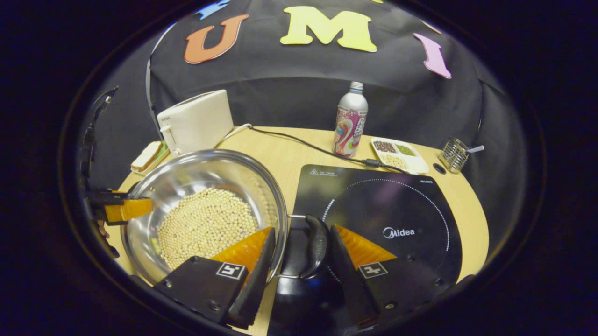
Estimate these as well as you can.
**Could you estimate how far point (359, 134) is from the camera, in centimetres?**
The camera is 31.1 cm from point (359, 134).

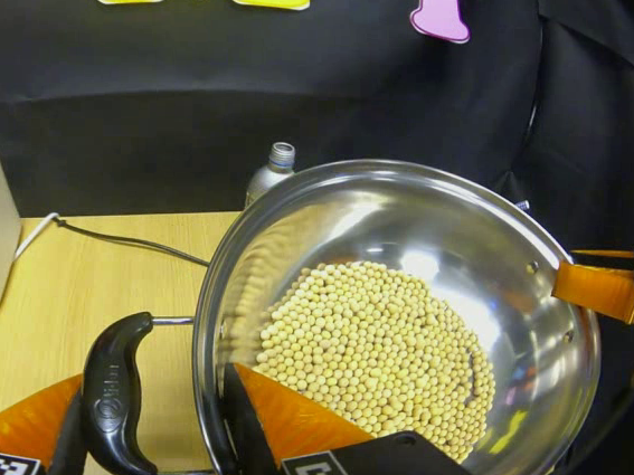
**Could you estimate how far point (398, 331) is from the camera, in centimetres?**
The camera is 22.0 cm from point (398, 331).

